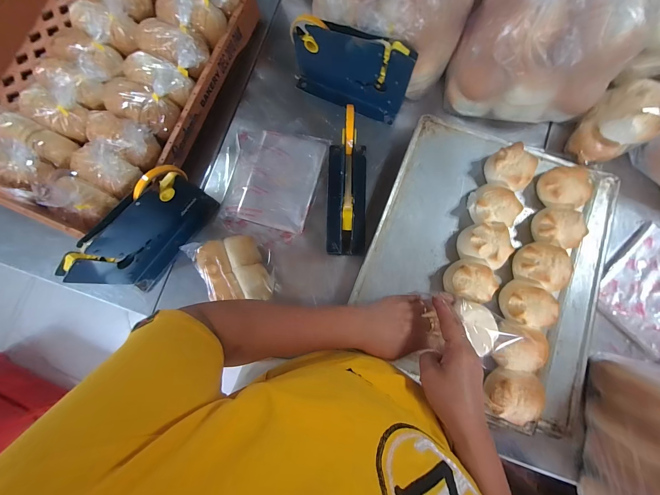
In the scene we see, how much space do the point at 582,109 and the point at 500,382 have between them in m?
0.492

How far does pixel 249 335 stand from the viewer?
1.090ft

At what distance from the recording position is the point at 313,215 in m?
0.548

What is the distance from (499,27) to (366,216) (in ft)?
1.125

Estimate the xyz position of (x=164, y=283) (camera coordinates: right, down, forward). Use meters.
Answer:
(-0.316, 0.069, 0.543)

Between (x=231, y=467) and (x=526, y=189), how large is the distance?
580 mm

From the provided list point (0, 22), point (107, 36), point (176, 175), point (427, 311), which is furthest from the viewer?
point (0, 22)

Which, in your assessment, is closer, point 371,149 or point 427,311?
point 427,311

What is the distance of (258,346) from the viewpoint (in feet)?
1.095

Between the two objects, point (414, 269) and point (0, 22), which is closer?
point (414, 269)

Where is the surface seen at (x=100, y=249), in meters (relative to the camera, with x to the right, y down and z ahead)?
(-0.343, 0.003, 0.425)

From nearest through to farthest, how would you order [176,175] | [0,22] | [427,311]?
[427,311] → [176,175] → [0,22]

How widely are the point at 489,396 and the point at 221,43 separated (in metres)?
0.762

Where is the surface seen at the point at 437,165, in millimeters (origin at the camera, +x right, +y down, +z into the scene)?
(197, -151, 523)

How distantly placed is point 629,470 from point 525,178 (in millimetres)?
432

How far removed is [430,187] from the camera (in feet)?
1.701

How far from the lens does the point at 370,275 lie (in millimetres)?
499

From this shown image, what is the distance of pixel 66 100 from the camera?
48.5cm

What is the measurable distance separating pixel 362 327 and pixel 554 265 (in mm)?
316

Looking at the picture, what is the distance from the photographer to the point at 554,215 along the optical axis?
45.9 cm

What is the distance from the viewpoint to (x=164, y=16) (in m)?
0.531

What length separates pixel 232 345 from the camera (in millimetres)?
314

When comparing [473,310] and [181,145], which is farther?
[181,145]
